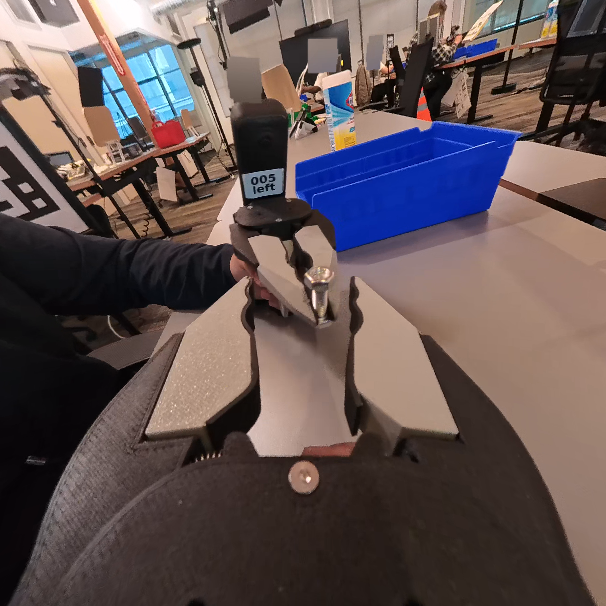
(1) what is distance of the spot at column 440, row 361 to the camera
(Unit: cm)
Solution: 8.1
(2) How far is the wipes canister at column 339, row 111 located from the spot at column 87, row 474 (cm)?
Solution: 94.9
(3) Report the point-to-point distance between the spot at column 440, row 361 and the spot at column 586, row 487. (Unit: cm)
Solution: 16.9
